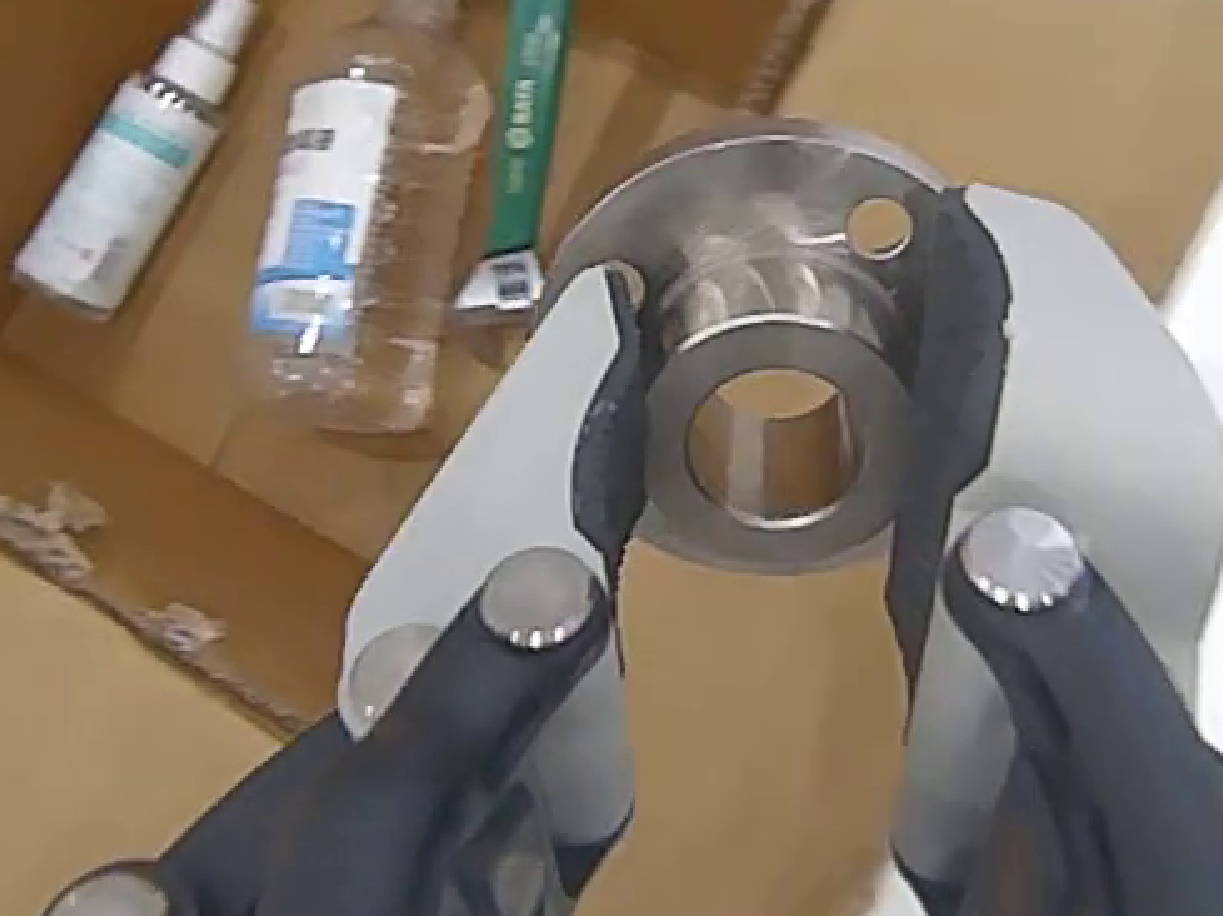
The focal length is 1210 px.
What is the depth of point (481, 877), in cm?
7.6
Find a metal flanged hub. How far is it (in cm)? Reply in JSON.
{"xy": [774, 249], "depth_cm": 12.9}
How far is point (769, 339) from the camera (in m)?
0.123
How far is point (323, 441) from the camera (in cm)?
46.3
